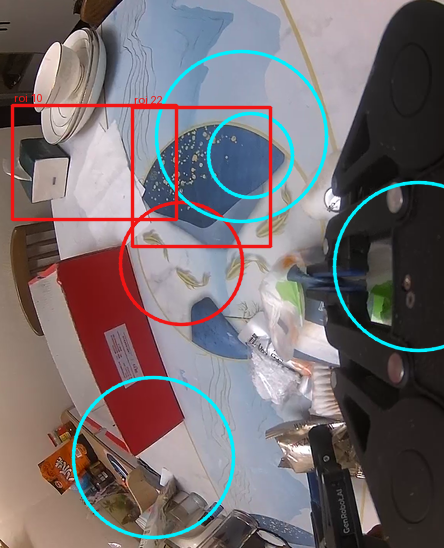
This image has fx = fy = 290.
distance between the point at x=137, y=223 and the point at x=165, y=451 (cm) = 46.0
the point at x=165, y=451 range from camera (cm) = 51.5
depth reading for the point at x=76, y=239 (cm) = 49.3
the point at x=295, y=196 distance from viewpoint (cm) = 21.9
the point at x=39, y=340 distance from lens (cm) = 103.1
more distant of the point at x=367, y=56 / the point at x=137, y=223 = point at x=137, y=223
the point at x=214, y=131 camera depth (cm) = 25.0
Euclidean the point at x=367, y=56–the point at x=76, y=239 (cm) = 52.1
